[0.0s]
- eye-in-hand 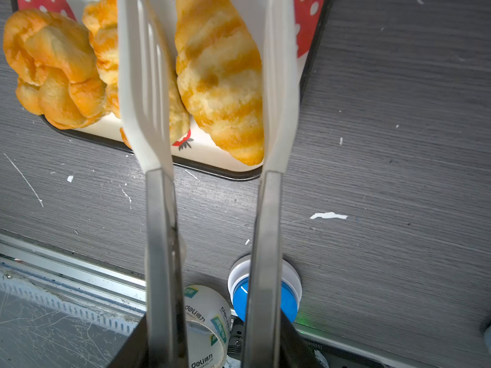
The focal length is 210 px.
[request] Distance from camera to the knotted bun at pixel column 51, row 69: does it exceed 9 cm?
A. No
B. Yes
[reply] B
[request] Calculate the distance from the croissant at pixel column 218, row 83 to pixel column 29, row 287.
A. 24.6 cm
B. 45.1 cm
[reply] B
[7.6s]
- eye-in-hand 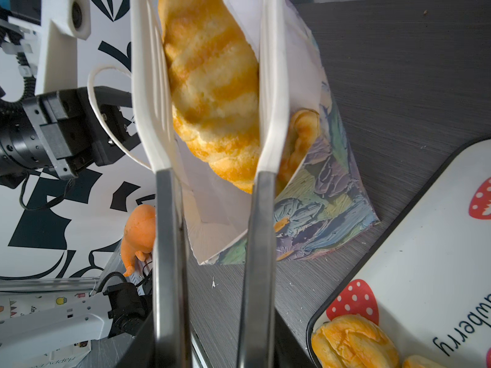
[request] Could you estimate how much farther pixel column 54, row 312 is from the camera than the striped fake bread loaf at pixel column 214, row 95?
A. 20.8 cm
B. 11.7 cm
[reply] A
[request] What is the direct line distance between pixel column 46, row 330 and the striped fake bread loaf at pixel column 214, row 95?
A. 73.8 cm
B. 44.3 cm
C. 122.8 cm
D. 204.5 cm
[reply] B
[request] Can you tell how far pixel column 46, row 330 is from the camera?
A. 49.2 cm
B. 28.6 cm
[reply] B
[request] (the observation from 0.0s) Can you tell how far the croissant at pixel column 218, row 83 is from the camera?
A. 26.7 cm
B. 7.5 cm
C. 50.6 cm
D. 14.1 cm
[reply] D
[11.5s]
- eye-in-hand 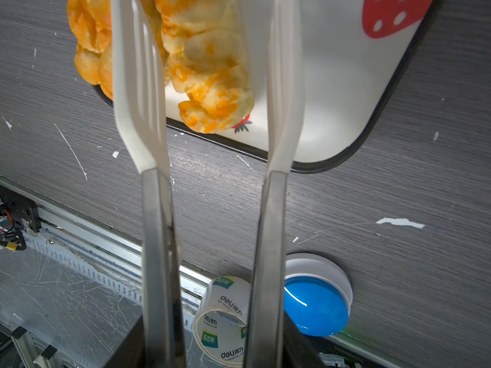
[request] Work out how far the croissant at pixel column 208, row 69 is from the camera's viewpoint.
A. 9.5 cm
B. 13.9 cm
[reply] B
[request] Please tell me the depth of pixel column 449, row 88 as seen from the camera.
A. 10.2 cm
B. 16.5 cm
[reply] B
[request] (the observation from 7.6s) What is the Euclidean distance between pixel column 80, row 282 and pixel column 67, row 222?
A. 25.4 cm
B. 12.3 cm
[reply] A
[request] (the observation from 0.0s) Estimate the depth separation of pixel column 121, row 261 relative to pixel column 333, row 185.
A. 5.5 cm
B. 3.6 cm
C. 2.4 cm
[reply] A
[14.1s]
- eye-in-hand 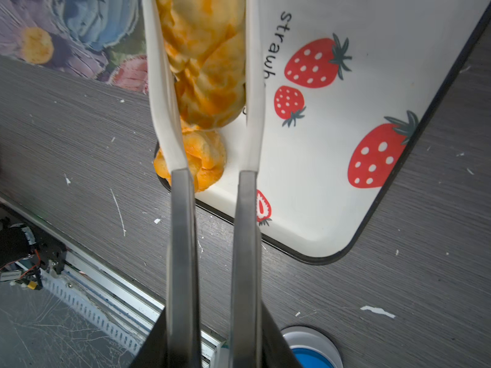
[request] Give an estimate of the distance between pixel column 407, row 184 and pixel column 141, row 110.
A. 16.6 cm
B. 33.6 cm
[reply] B
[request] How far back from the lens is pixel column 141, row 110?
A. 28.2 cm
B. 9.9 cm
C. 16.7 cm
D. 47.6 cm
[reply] A
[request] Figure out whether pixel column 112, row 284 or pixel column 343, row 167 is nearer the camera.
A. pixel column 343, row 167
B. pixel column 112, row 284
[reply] A
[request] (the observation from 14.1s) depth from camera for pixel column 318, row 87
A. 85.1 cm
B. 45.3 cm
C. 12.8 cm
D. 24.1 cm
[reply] D
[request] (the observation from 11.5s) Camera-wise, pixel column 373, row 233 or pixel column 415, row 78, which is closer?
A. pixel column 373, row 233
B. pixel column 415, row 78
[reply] B
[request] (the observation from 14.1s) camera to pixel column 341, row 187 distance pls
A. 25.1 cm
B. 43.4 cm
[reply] A
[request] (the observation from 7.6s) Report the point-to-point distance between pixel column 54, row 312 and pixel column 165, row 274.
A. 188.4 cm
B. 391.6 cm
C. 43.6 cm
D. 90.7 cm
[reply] C
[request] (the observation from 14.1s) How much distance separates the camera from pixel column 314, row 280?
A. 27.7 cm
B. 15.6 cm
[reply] A
